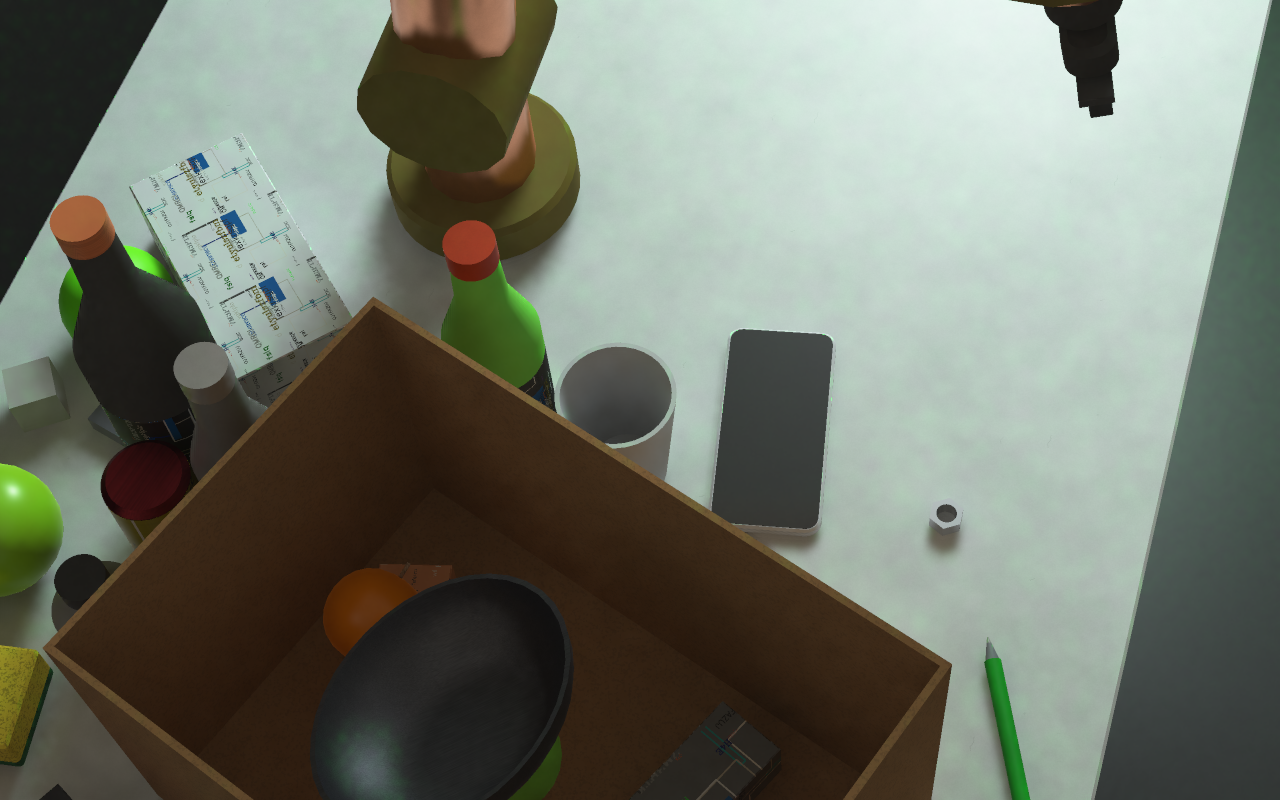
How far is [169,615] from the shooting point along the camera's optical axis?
3.757 feet

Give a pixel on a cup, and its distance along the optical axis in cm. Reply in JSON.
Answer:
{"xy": [622, 401], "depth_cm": 132.4}

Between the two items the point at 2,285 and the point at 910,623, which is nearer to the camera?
the point at 910,623

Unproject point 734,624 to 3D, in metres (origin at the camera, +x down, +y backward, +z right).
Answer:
(0.126, -1.171, 0.053)

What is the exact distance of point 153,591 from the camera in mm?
1118

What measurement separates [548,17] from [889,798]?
0.56 meters

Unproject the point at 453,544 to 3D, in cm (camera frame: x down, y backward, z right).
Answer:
(9.2, -132.1, -11.8)

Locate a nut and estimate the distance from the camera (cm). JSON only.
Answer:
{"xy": [949, 508], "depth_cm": 130.8}

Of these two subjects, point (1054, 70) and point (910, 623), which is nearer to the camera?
point (910, 623)

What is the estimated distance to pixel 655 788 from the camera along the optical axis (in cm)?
119.3

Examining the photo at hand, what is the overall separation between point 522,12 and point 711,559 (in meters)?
0.41

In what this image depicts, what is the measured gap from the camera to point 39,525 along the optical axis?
1.29 meters

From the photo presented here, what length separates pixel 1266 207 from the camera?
7.266 feet

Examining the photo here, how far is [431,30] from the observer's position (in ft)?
4.14

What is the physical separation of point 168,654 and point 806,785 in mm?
376

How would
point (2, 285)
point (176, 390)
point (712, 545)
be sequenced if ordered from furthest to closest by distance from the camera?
point (2, 285) > point (176, 390) > point (712, 545)

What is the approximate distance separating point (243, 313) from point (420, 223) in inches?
5.55

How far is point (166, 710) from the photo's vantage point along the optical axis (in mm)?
1198

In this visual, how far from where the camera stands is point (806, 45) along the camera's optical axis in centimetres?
151.0
